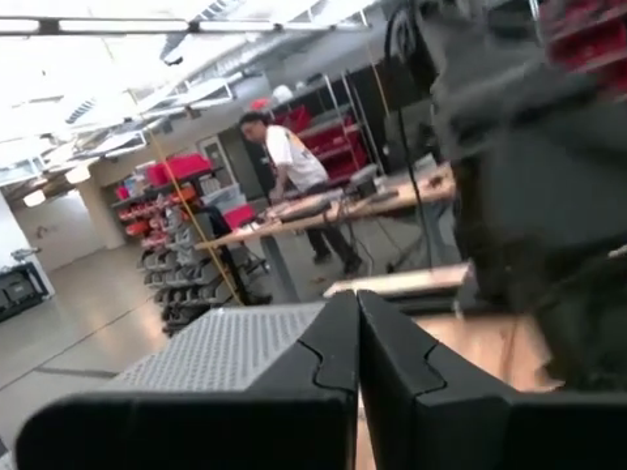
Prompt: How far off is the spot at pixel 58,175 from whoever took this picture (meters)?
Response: 5.03m.

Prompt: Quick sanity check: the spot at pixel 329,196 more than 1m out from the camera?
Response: Yes.

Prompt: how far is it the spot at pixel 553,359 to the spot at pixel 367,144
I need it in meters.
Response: 4.75m.

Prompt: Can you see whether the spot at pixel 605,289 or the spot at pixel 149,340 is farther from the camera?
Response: The spot at pixel 149,340.

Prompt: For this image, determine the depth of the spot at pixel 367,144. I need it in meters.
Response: 4.83m.

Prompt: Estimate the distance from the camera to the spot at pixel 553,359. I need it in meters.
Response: 0.23m.

